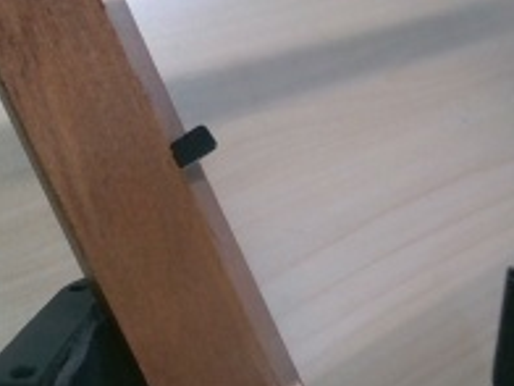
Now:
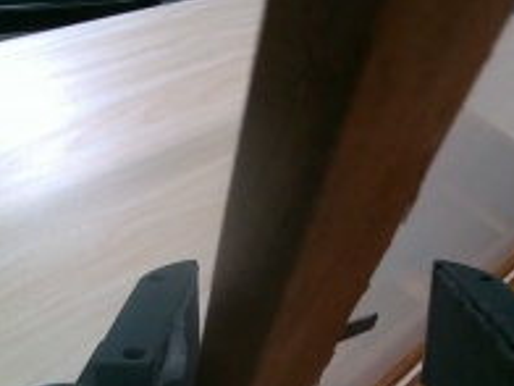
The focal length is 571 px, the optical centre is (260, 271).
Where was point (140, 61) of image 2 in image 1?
out of view
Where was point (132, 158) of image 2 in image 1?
[237, 27]
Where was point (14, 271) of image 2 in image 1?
hidden
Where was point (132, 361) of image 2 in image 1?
on the gripper
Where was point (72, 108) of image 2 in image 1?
out of view
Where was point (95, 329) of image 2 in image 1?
hidden
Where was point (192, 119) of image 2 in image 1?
out of view
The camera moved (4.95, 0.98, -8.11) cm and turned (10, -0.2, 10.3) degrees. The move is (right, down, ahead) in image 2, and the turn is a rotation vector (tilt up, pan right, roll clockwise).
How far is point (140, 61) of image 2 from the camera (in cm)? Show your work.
In image 1: out of view, so can't triangulate
Estimated depth ~ 37.6 cm
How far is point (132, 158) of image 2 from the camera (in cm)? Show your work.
In image 1: (237, 27)
Lens distortion: small
Corrected for the turn = (237, 27) rotated by (-10, 0.2, -10.3) degrees = (208, 145)
Shift in x = 208 - 132 = 76 px
Pixels from centre = 208 - 260 = -52 px
Depth = (focal length * move right - pixels from centre * move ahead) / shift = (571 * 4.95 - (-52) * (-8.11)) / 76 = (2826.45 - 421.72) / 76 = 2404.73 / 76 = 31.6 cm
